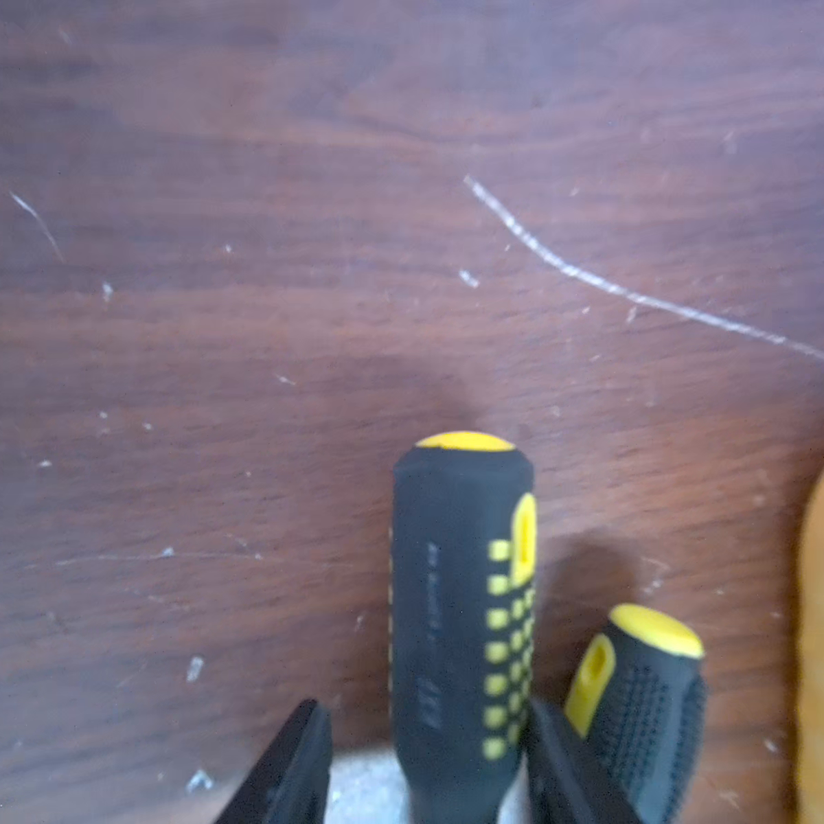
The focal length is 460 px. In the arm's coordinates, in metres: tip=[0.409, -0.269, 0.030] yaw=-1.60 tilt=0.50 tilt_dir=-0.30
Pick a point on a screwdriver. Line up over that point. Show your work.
Screwdriver: at (459, 605)
Spot straight below the gripper: (422, 707)
Offset right in the image ≈ 0.003 m
Offset up in the image ≈ 0.025 m
Image right, in the arm's axes = (cos(yaw), sin(yaw)) = (cos(-1.60), sin(-1.60)) = (-0.029, -1.000)
Image up, in the arm's axes = (-sin(yaw), cos(yaw)) = (1.000, -0.029)
Move = offset right × image right + offset up × image up = 0.003 × (-0.029, -1.000) + 0.025 × (1.000, -0.029) = (0.025, -0.004) m
New position = tip + move = (0.409, -0.269) + (0.025, -0.004) = (0.434, -0.273) m
Distance to move = √(0.025² + (-0.004)²) = 0.025 m
Lined up before moving (within 0.02 m)? 0.025 ≥ 0.02, so no
